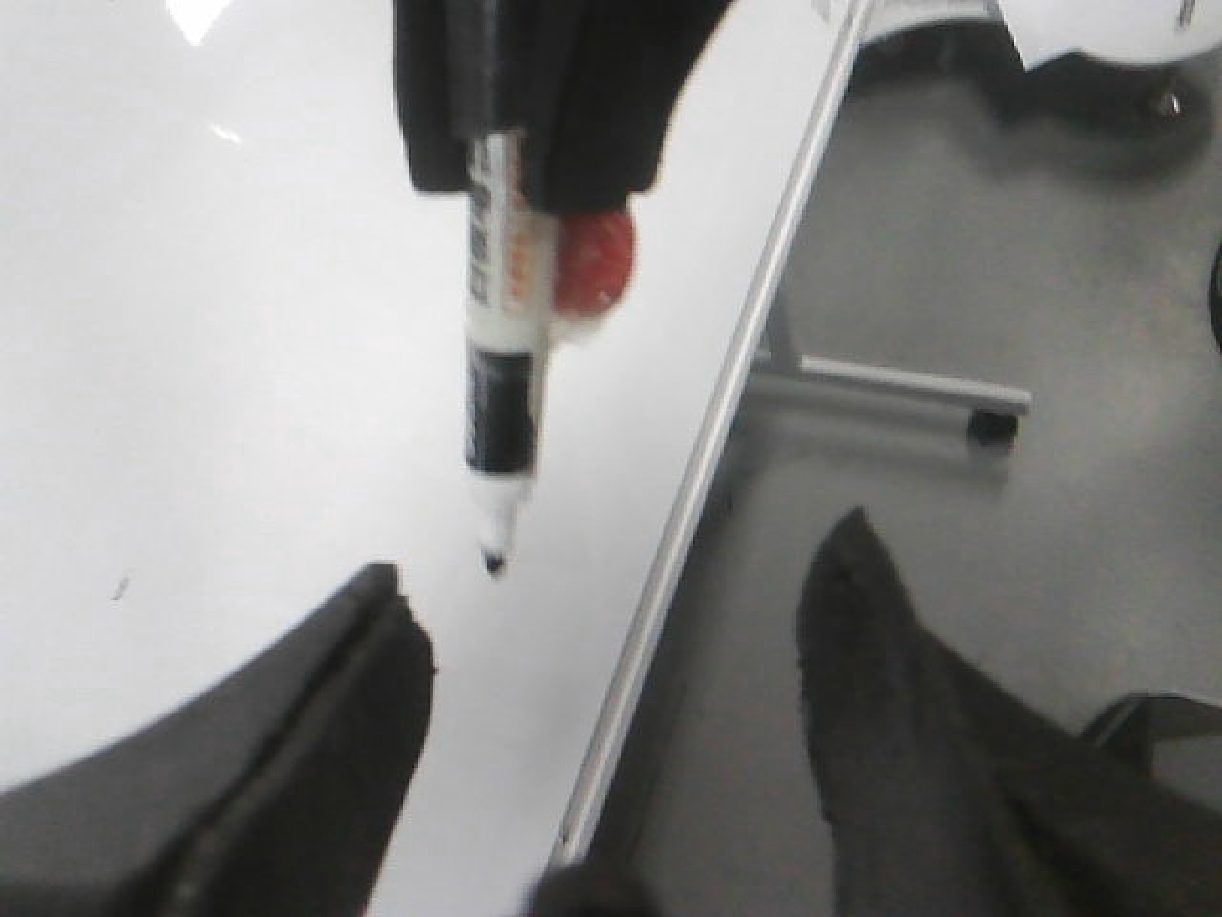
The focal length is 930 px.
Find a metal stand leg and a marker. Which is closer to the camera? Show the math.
Metal stand leg: pixel (995, 405), depth ≈ 120.7 cm
Marker: pixel (510, 243), depth ≈ 14.0 cm
Depths: 14.0 < 120.7
Closer to the camera: marker
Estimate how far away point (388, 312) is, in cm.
37.8
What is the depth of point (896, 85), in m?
1.681
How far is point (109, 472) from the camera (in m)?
0.321
